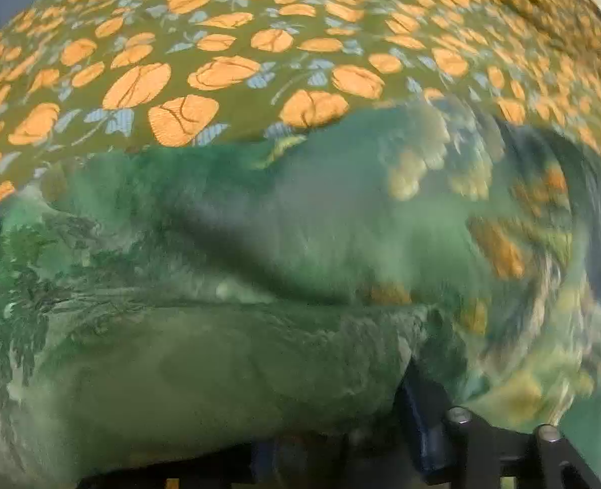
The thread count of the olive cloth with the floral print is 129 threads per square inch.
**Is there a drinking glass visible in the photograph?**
No, there is not.

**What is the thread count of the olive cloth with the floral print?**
129 threads per square inch

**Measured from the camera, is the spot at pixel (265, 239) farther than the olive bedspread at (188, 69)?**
No

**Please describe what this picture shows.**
A green fabric with a painterly pattern and yellow-orange patches lies bunched near a dark gripper, in front of an olive cloth printed with orange flowers.

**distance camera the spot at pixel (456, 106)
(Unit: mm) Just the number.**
141

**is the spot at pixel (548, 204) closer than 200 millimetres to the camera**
Yes

